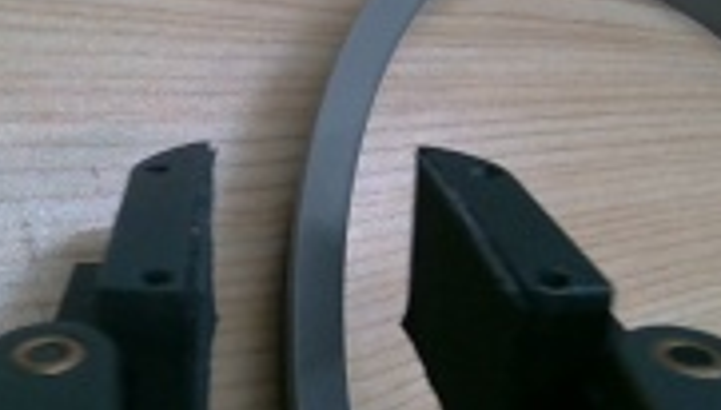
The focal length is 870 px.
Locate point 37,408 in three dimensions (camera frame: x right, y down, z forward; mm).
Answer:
(-23, 14, 59)

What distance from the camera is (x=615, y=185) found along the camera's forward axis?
17.6 cm

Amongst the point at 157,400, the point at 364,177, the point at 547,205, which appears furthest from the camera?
the point at 547,205

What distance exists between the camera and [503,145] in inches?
6.34

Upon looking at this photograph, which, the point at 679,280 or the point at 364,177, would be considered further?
the point at 679,280

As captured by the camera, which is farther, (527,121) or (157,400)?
(527,121)

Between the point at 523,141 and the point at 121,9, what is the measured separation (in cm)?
7.9

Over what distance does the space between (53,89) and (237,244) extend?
0.033 m

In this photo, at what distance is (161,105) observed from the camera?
121 mm

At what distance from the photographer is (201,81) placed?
0.415 ft

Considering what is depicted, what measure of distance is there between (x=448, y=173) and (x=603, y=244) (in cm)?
8.0

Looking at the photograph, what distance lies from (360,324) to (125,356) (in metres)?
0.061

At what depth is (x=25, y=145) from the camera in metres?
0.107

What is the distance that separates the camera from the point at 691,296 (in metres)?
0.177

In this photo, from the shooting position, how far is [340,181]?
0.332 feet

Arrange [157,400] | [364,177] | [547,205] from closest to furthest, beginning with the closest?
1. [157,400]
2. [364,177]
3. [547,205]

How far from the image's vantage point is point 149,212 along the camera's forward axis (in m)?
0.081

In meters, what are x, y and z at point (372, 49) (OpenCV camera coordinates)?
(0.001, -0.022, 0.123)

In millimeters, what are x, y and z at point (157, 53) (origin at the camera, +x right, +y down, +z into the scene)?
(-30, -22, 124)

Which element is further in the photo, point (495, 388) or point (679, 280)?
point (679, 280)

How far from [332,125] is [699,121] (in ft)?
0.405

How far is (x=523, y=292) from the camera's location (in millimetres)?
76

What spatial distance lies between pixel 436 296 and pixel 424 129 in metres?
0.061
